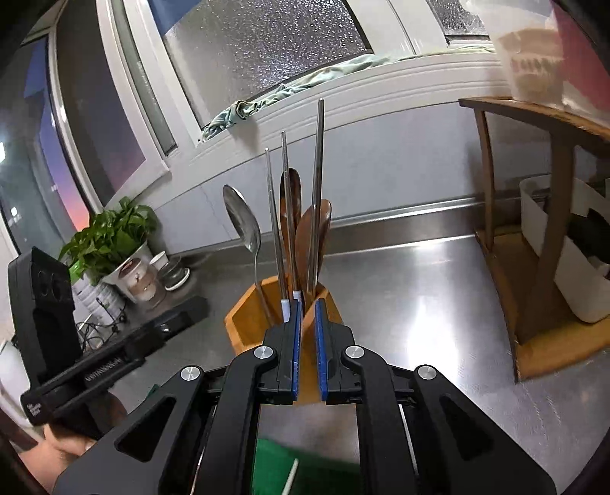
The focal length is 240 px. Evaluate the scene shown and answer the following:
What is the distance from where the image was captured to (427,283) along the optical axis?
0.254 m

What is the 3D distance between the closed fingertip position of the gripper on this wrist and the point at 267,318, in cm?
8.7

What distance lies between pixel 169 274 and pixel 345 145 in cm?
47.3

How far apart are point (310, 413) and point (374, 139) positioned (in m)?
0.323

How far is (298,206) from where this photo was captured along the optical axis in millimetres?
184

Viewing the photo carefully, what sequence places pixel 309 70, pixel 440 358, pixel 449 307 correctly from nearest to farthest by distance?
pixel 440 358 → pixel 449 307 → pixel 309 70

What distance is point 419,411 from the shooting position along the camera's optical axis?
5.4cm

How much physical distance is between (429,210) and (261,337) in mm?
269

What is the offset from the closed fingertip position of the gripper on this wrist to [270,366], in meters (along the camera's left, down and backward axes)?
(0.013, 0.005, 0.054)

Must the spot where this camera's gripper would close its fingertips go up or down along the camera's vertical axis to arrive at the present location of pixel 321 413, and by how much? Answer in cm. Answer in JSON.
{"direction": "down", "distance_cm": 11.3}

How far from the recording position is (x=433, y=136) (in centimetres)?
24.4

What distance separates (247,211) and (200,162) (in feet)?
0.880

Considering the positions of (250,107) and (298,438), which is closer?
(298,438)

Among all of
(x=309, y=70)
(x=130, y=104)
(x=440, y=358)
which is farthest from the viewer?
(x=130, y=104)

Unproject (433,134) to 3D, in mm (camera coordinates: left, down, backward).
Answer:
(-166, -149, -243)

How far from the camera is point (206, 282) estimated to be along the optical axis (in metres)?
0.479

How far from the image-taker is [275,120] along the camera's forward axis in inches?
11.69

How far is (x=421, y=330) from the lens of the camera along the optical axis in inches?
8.20

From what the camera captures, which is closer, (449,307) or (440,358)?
(440,358)

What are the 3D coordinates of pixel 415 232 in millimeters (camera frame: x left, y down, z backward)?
(-162, -26, -314)

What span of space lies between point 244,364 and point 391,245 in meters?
0.311

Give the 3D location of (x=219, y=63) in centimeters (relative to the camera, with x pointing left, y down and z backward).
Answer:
(14.8, -32.6, -29.1)

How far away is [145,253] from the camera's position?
0.537 metres

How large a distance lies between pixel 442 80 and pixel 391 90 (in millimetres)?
71

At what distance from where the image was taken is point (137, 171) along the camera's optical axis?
43.1cm

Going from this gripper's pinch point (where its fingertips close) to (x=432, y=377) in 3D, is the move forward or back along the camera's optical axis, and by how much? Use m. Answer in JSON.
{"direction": "back", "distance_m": 0.067}
